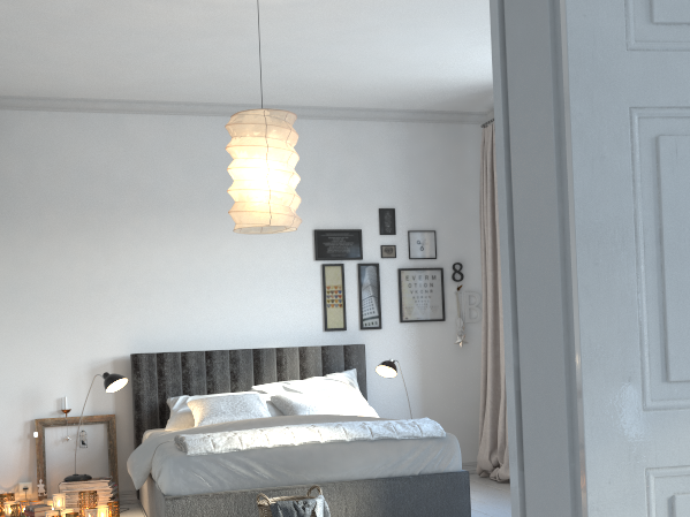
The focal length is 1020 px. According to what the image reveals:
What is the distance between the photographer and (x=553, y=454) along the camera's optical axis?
2.09 m

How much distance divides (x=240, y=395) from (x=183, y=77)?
2.10 m

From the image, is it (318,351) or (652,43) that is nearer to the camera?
(652,43)

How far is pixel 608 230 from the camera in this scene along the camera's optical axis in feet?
6.55

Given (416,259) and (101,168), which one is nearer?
(101,168)

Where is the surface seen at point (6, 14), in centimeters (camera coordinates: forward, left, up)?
(549, 174, 125)

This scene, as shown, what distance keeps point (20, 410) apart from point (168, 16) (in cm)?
303

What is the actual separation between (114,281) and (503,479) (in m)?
3.10

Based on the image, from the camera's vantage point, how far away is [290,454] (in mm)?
5293

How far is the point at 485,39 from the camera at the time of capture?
6133mm

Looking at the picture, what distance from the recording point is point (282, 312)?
759 cm

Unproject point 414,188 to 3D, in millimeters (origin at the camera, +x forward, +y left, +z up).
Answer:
(7948, -537, 541)

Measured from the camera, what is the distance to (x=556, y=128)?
6.85ft

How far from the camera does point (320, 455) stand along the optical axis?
5.32m

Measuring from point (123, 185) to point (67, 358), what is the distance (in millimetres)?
1274

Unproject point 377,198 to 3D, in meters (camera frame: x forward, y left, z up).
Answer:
(7.86, -0.25, 0.45)

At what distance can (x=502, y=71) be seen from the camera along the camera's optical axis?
235 cm

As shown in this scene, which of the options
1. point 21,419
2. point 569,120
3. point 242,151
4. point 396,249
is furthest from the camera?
point 396,249

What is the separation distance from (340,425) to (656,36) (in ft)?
12.5

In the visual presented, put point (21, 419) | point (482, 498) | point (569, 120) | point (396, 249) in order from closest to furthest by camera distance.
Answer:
point (569, 120) < point (482, 498) < point (21, 419) < point (396, 249)

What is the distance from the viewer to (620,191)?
2007mm

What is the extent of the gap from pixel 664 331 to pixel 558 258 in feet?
0.84

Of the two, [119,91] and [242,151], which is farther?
[119,91]
